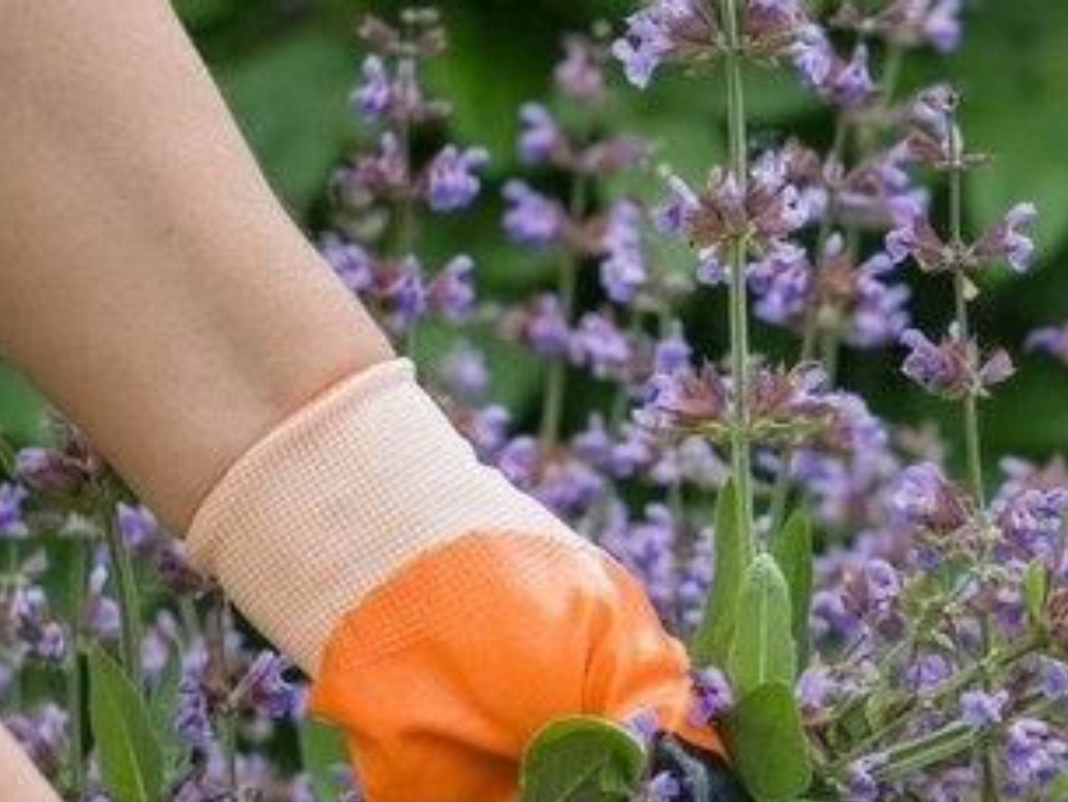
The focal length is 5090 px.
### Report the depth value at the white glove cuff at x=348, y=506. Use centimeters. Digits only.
138

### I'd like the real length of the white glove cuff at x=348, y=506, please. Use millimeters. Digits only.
78

